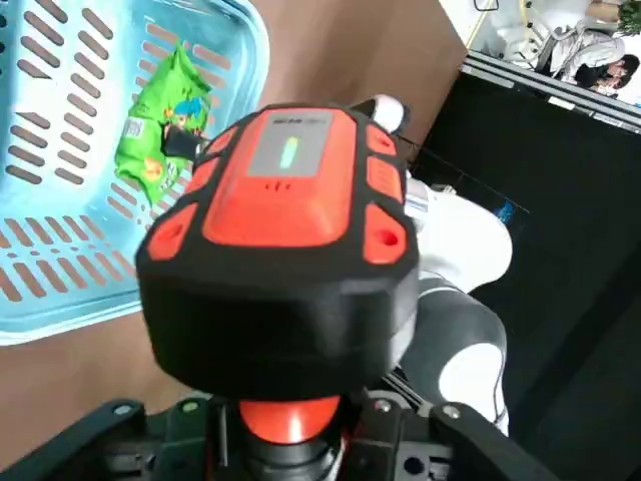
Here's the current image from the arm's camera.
Question: Is the distance from the camera to the point at [280, 178] smaller than the distance from the camera to the point at [239, 421]?
Answer: Yes.

Question: Estimate how far from the lens the point at [583, 280] is. Use a full sentence.
Answer: Along the camera's viewing axis, the point at [583, 280] is 113.1 cm out.

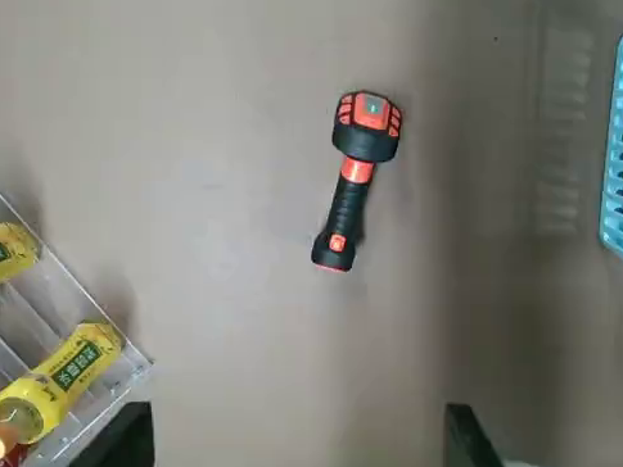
Question: Estimate how far from the lens the point at [265, 193] is. Use a full sentence.
Answer: Along the camera's viewing axis, the point at [265, 193] is 60.3 cm out.

